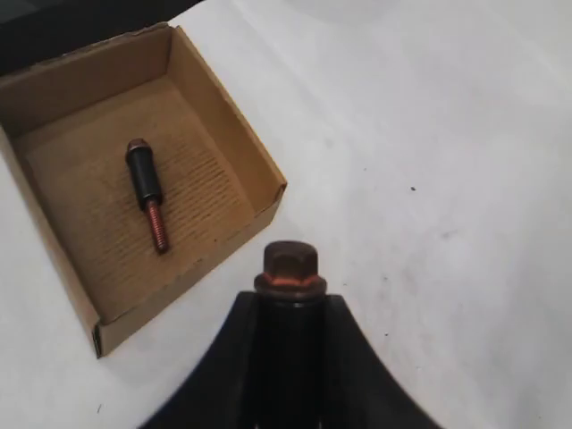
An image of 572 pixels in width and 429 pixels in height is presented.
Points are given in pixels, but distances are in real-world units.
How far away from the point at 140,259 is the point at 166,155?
8.2 cm

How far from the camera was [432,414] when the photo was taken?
26.9 cm

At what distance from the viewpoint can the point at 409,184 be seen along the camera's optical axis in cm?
37.0

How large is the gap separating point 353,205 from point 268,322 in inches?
9.68

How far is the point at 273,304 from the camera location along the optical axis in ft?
0.333

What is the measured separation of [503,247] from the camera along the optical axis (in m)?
0.362

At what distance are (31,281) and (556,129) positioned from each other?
501 millimetres

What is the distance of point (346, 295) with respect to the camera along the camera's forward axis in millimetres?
295

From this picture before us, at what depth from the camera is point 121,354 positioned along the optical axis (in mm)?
241

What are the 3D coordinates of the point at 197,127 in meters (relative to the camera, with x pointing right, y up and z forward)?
(-0.067, 0.052, 0.336)

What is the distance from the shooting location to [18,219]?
26.4 cm

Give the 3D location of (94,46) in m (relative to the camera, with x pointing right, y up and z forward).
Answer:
(-0.127, 0.098, 0.294)

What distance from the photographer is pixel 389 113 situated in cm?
41.3

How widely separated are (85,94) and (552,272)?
384 millimetres

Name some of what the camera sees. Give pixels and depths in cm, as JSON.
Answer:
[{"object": "bolt", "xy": [290, 266], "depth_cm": 10.7}, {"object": "cardboard box", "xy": [234, 125], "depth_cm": 30.9}]

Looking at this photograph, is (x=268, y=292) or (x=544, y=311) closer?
(x=268, y=292)

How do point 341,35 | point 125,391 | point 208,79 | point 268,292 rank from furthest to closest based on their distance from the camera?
point 341,35 > point 208,79 > point 125,391 > point 268,292

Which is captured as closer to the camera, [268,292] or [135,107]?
[268,292]
